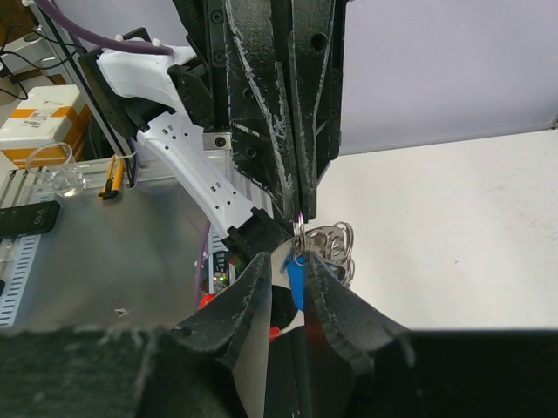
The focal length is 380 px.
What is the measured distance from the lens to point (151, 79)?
0.381 m

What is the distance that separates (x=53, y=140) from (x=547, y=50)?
126.9cm

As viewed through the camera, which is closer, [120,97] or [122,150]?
[120,97]

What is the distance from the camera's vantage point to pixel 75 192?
0.804m

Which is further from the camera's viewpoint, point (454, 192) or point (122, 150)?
point (122, 150)

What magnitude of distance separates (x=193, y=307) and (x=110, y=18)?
495mm

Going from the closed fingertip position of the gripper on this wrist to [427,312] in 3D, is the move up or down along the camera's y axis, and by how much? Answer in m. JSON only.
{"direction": "down", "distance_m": 0.149}

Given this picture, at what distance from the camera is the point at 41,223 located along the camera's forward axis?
748 millimetres

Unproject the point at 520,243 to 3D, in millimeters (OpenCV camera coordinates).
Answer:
(437, 62, 661)

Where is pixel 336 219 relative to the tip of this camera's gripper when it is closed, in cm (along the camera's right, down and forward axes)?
(10.9, 0.0, 57.3)

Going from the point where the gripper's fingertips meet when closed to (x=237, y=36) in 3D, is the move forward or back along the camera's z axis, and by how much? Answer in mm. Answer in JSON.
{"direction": "forward", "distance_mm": 22}

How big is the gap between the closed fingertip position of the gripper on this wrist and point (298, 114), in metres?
0.061

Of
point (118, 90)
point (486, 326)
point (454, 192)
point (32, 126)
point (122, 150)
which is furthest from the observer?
point (32, 126)

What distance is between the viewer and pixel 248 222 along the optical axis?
1.890 ft

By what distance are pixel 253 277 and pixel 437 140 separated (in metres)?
0.879

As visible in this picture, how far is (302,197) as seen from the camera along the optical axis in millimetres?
149

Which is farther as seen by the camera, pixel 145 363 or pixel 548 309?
pixel 548 309

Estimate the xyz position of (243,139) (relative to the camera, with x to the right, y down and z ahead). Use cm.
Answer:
(-1.8, -3.6, 19.7)

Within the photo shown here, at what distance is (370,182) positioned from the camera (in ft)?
2.533

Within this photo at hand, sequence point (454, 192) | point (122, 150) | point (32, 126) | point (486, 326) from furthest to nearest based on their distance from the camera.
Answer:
point (32, 126) → point (122, 150) → point (454, 192) → point (486, 326)

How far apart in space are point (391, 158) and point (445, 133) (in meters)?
0.169

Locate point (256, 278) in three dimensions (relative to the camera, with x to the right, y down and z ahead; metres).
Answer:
(-0.006, 0.020, 0.110)

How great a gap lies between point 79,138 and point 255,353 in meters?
1.330

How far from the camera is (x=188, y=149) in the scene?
53.1 cm

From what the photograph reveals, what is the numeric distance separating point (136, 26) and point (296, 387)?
2.078 feet

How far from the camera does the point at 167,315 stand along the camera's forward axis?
0.628 meters

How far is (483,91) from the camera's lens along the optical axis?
0.783m
